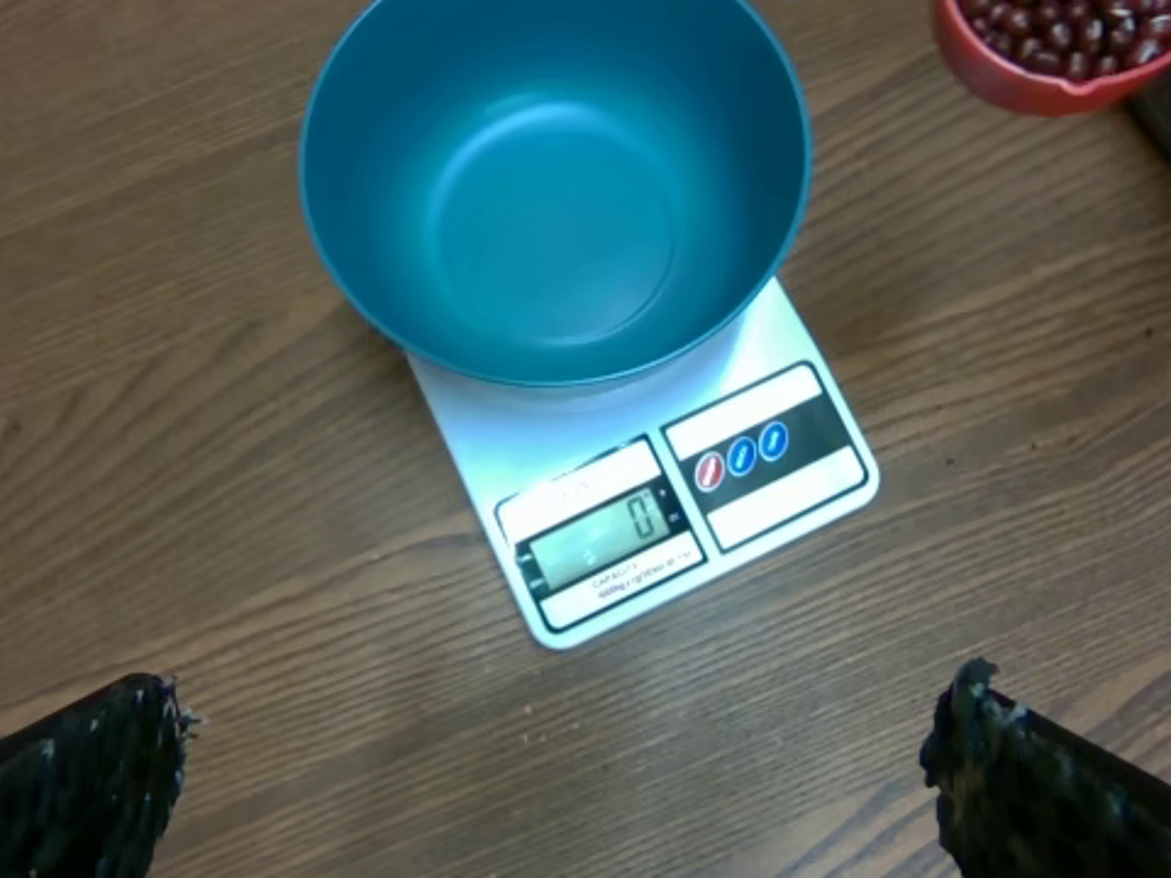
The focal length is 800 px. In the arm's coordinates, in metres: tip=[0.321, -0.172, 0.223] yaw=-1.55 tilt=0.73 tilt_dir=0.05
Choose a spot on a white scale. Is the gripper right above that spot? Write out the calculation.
White scale: pixel (652, 476)
Where the gripper would land: (576, 680)
Error right in the picture ≈ 0.030 m
Error up in the picture ≈ 0.077 m
Picture right, in the arm's axes = (cos(yaw), sin(yaw)) = (cos(-1.55), sin(-1.55)) = (0.021, -1.000)
Picture up, in the arm's axes = (-sin(yaw), cos(yaw)) = (1.000, 0.021)
Move = error right × picture right + error up × picture up = 0.030 × (0.021, -1.000) + 0.077 × (1.000, 0.021) = (0.078, -0.028) m
New position = tip + move = (0.321, -0.172) + (0.078, -0.028) = (0.399, -0.200) m
Distance to move = √(0.078² + (-0.028)²) = 0.083 m
Lined up (within 0.02 m)? 0.083 ≥ 0.02, so no
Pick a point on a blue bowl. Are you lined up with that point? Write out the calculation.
Blue bowl: pixel (555, 159)
Where the gripper would land: (576, 680)
Error right in the picture ≈ -0.010 m
Error up in the picture ≈ 0.205 m
Picture right, in the arm's axes = (cos(yaw), sin(yaw)) = (cos(-1.55), sin(-1.55)) = (0.021, -1.000)
Picture up, in the arm's axes = (-sin(yaw), cos(yaw)) = (1.000, 0.021)
Move = error right × picture right + error up × picture up = -0.010 × (0.021, -1.000) + 0.205 × (1.000, 0.021) = (0.205, 0.014) m
New position = tip + move = (0.321, -0.172) + (0.205, 0.014) = (0.526, -0.158) m
Distance to move = √(0.205² + 0.014²) = 0.205 m
Lined up (within 0.02 m)? 0.205 ≥ 0.02, so no
